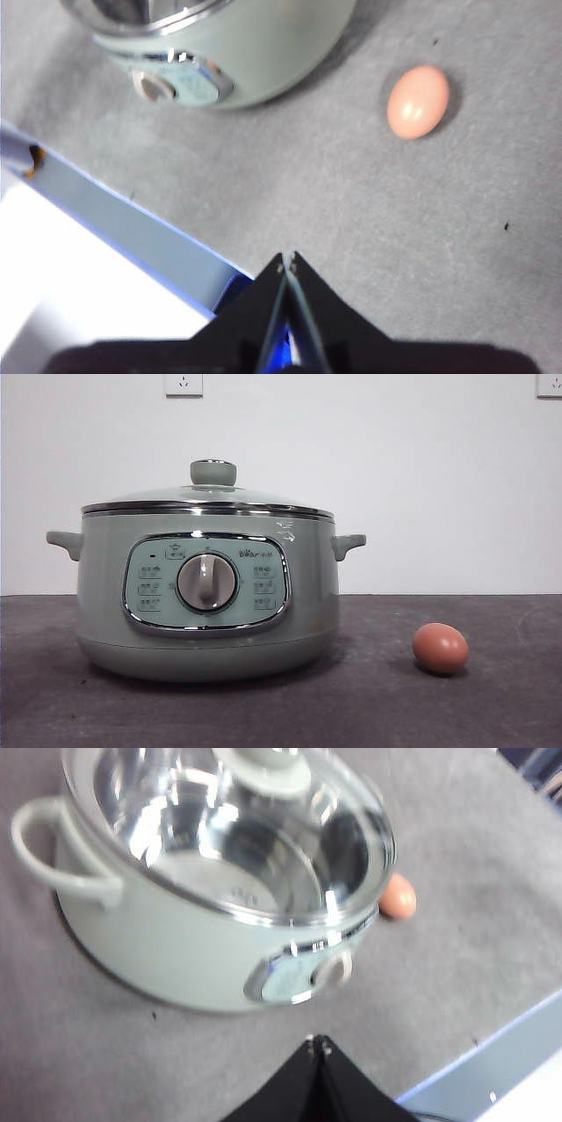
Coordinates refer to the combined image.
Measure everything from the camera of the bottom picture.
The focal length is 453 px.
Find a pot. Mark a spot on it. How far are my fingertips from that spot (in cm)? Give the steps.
Where the fingertips would meet: at (318, 1051), depth ≈ 13.3 cm
Pot: at (180, 929), depth ≈ 27.1 cm
Ahead = object depth − fingertip depth = 27.1 − 13.3 = 13.8 cm
Right of the fingertips ≈ -8.2 cm
Down from the fingertips ≈ -4.5 cm
Distance = √(ahead² + right² + down²) = √(13.8² + (-8.2)² + (-4.5)²) = 16.7 cm
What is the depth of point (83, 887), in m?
0.249
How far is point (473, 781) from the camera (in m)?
0.848
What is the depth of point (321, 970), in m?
0.335
